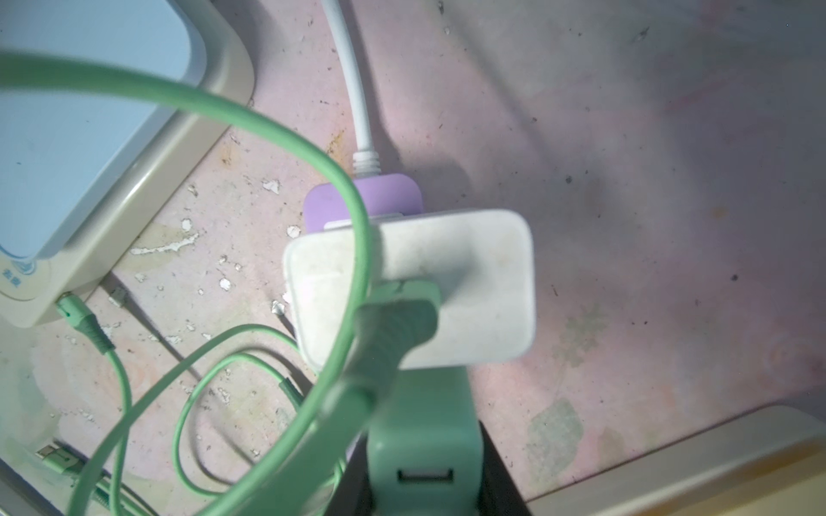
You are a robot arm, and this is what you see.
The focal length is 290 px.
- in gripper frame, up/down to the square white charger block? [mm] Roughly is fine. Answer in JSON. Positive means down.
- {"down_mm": -61}
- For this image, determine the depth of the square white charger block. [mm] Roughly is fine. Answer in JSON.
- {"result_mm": 66}
